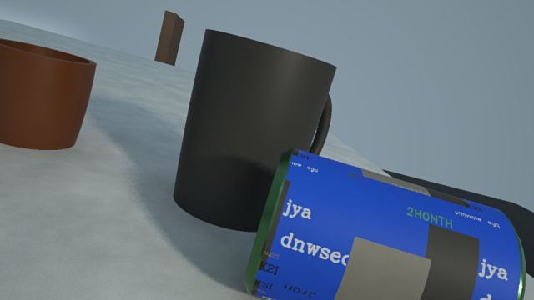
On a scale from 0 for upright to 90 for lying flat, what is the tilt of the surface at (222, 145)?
3 deg.
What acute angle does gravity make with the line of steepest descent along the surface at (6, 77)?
2 deg.
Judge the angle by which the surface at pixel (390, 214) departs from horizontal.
43 deg.
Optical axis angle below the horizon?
11 deg.
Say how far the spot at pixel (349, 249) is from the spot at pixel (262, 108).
4.3in.
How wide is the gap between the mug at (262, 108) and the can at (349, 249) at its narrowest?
0.9in.
